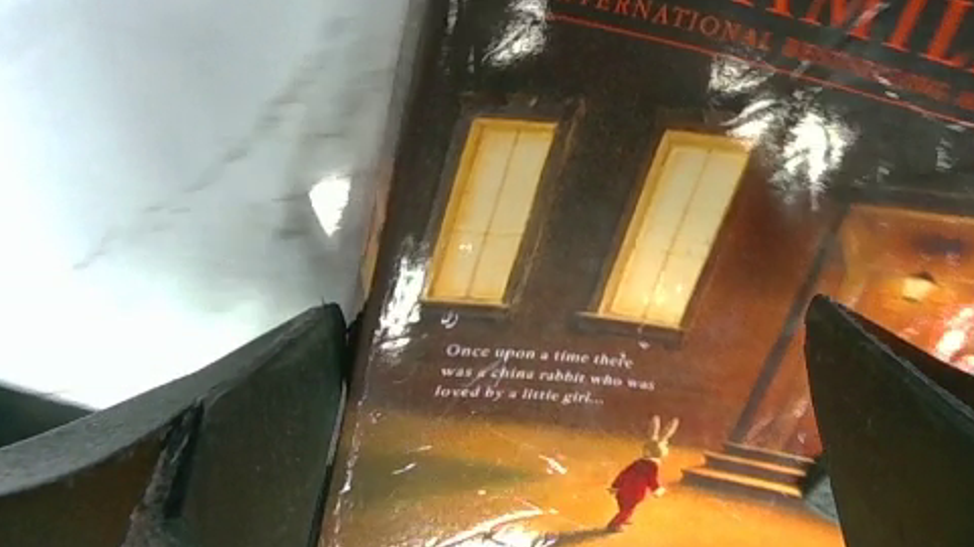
1. Where is the Kate DiCamillo book at pixel (754, 51) left-right relative to the gripper fingers, and how far? Use a full sentence.
Compared with the fingertips, the Kate DiCamillo book at pixel (754, 51) sits off to the side by 2.9 centimeters to the right.
2. The Kate DiCamillo book at pixel (754, 51): how far in front of the fingers, along the direction the hand points? Use a full sentence.
The approach-axis offset between the TCP and the Kate DiCamillo book at pixel (754, 51) is 2.2 centimeters.
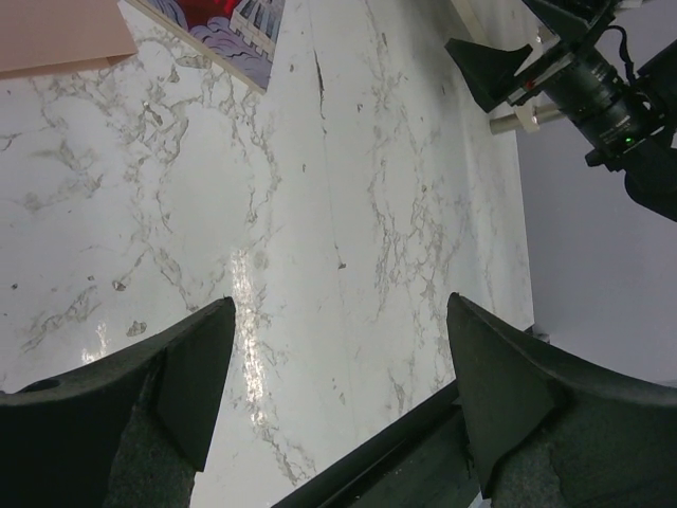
3. The marble at pixel (342, 198): how far in front of the fingers, along the direction the hand points? Use a full sentence.
The approach-axis offset between the TCP and the marble at pixel (342, 198) is 18.7 centimeters.
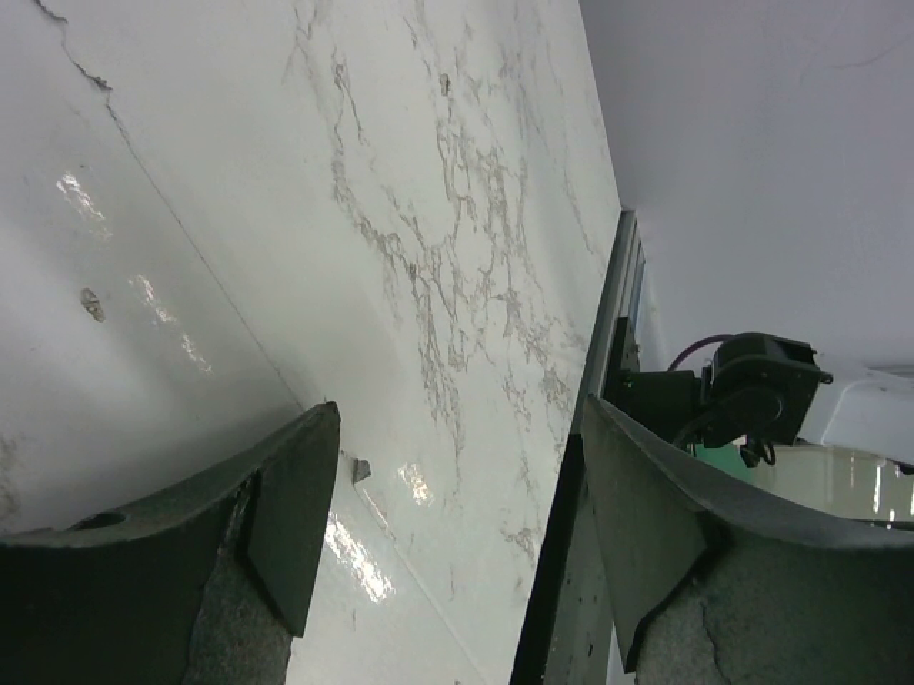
4. The marble at pixel (382, 174): how far in front of the fingers, along the direction the hand points? Use a full sentence.
The approach-axis offset between the TCP and the marble at pixel (382, 174) is 8.9 centimeters.
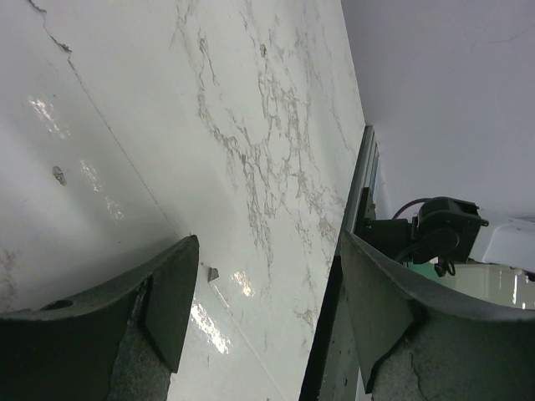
5. The marble at pixel (220, 106): how far in front of the fingers, along the direction the hand points? Use a full sentence.
The approach-axis offset between the TCP and the marble at pixel (220, 106) is 8.3 centimeters.
